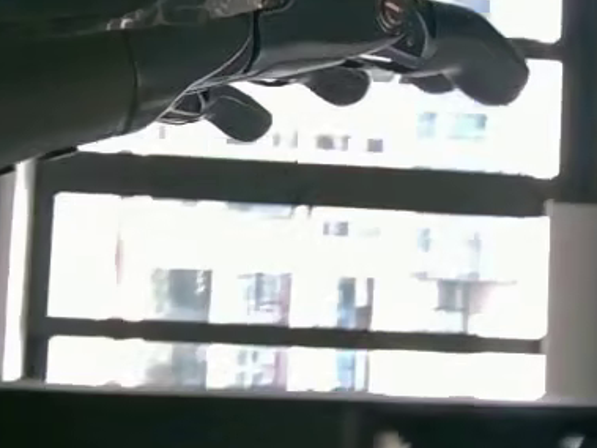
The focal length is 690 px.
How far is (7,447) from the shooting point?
41.1 centimetres

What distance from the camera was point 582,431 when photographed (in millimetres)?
401

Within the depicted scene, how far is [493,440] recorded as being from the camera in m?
0.40

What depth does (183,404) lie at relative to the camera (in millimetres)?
410

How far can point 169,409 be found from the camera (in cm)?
41.0

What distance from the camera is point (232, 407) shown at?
40.9 cm

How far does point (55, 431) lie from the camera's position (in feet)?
1.35

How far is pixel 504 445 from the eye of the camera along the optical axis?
1.316ft
